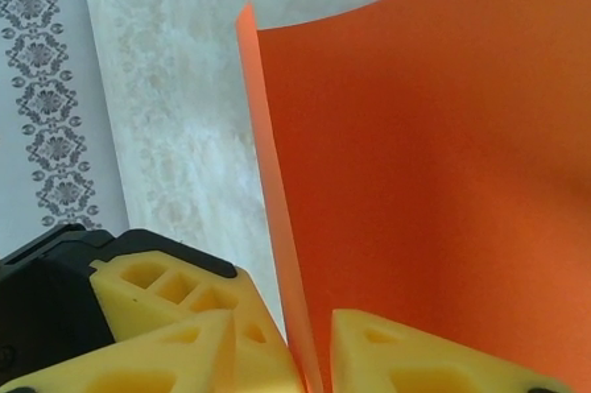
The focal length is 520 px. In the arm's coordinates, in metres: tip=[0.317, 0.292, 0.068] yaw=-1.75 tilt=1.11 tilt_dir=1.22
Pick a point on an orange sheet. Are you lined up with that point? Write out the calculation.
Orange sheet: at (479, 139)
Spot straight below the gripper: (493, 262)
Offset right in the picture ≈ -0.007 m
Offset up in the picture ≈ 0.027 m
Picture right, in the arm's axes = (cos(yaw), sin(yaw)) = (cos(-1.75), sin(-1.75)) = (-0.178, -0.984)
Picture up, in the arm's axes = (-sin(yaw), cos(yaw)) = (0.984, -0.178)
Move = offset right × picture right + offset up × picture up = -0.007 × (-0.178, -0.984) + 0.027 × (0.984, -0.178) = (0.028, 0.002) m
New position = tip + move = (0.317, 0.292) + (0.028, 0.002) = (0.345, 0.294) m
Distance to move = √(0.028² + 0.002²) = 0.028 m
Lined up (within 0.02 m)? 0.028 ≥ 0.02, so no
